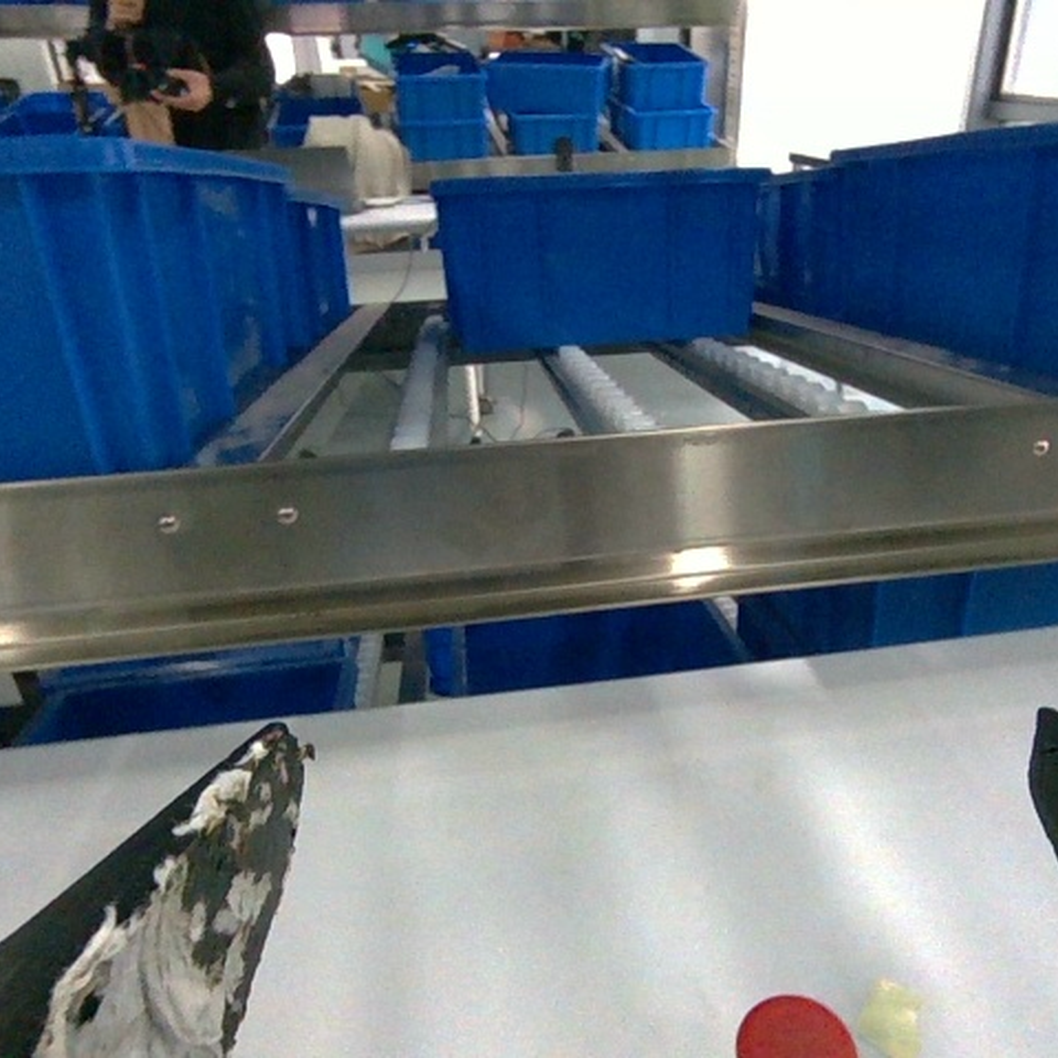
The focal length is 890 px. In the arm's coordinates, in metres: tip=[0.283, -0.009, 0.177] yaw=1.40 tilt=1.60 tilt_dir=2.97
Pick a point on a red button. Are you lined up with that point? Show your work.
Red button: pixel (790, 1015)
Going straight down, the gripper lands: below the image
Offset right in the image ≈ 0.055 m
Offset up in the image ≈ 0.100 m
Image right, in the arm's axes = (cos(yaw), sin(yaw)) = (cos(1.40), sin(1.40)) = (0.170, 0.985)
Image up, in the arm's axes = (-sin(yaw), cos(yaw)) = (-0.985, 0.170)
Move = offset right × image right + offset up × image up = 0.055 × (0.170, 0.985) + 0.100 × (-0.985, 0.170) = (-0.089, 0.071) m
Goal = tip + move = (0.283, -0.009) + (-0.089, 0.071) = (0.194, 0.062) m
Distance to move = √((-0.089)² + 0.071²) = 0.114 m
Lined up (within 0.02 m)? 0.114 ≥ 0.02, so no
